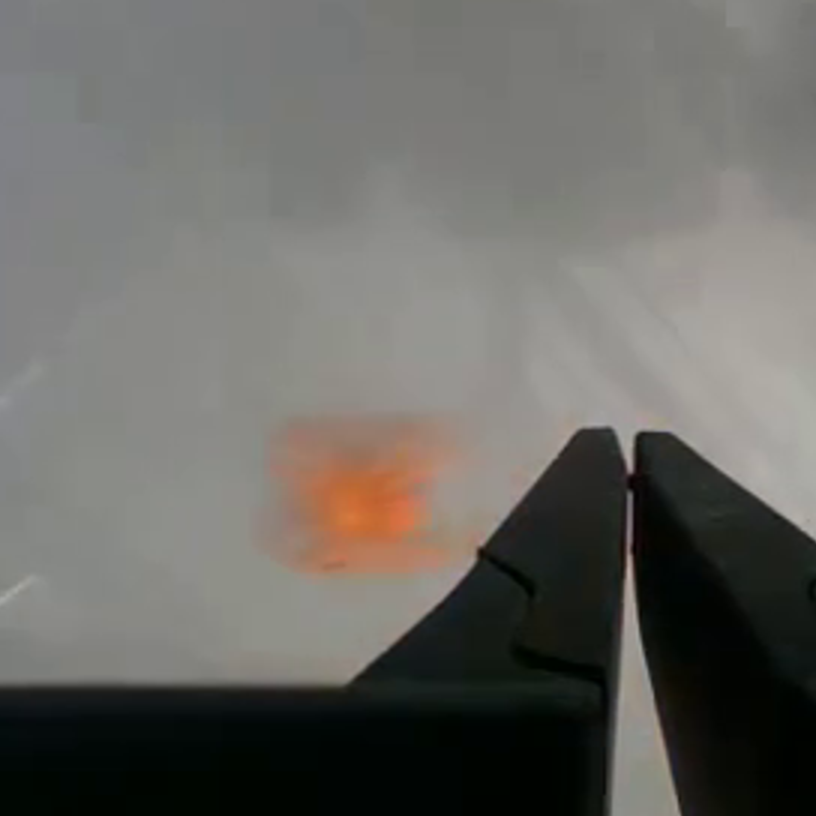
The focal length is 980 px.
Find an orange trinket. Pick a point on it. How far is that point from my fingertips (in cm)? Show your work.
Where the fingertips would meet: pixel (645, 488), depth ≈ 10.9 cm
Orange trinket: pixel (361, 499), depth ≈ 15.8 cm
Forward = object depth − fingertip depth = 15.8 − 10.9 = 4.9 cm
Right of the fingertips ≈ -4.1 cm
Down from the fingertips ≈ 1.0 cm
Straight-line distance = √(forward² + right² + down²) = √(4.9² + (-4.1)² + 1.0²) = 6.5 cm
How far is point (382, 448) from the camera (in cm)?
15.4
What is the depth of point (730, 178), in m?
0.14
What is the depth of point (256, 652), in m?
0.17
